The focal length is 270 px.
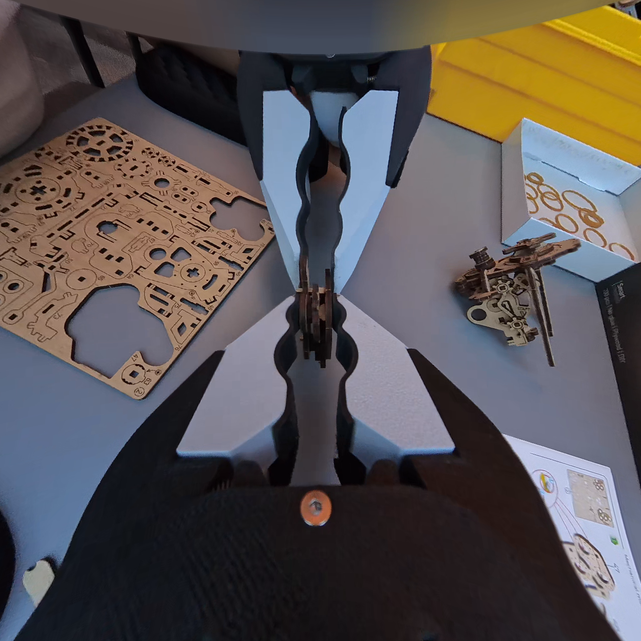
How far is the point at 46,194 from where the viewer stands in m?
0.18

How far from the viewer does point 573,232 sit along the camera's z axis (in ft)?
0.97

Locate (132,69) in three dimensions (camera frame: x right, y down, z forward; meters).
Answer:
(-0.915, -1.220, 1.308)

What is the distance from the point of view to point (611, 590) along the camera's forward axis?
0.495 ft

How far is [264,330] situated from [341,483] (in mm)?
102

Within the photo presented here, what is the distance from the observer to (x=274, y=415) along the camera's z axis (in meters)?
0.07

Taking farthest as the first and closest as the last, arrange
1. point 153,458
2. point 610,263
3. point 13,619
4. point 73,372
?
point 610,263
point 73,372
point 13,619
point 153,458

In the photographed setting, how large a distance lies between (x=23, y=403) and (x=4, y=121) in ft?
0.62

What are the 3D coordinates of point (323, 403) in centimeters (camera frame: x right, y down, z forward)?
(0.2, 5.1, 16.4)

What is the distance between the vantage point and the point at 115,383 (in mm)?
143

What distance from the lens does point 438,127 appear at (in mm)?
337

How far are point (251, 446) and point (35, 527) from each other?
0.13 meters

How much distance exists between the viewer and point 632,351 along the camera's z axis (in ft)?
0.71

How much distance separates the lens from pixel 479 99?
31.9 cm

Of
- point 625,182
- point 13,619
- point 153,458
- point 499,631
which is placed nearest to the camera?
point 499,631

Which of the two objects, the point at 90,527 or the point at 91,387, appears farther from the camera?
the point at 91,387

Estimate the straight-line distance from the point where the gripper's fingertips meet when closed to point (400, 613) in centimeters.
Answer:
12.8

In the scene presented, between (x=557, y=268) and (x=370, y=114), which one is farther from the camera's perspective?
(x=557, y=268)

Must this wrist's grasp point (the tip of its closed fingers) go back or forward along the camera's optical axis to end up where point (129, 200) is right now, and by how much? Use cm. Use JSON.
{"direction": "forward", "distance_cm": 4.1}

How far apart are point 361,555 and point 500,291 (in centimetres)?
19.4

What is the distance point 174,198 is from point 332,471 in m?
0.22

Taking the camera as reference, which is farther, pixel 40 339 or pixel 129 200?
pixel 129 200

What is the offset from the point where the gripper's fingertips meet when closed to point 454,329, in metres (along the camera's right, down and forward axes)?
(0.105, 0.020, 0.055)

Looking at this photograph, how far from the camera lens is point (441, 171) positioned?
0.30 m

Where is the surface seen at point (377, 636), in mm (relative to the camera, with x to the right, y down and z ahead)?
(8, 44, 37)

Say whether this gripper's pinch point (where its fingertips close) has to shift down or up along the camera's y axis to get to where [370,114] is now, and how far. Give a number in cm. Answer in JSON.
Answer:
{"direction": "up", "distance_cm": 8.5}
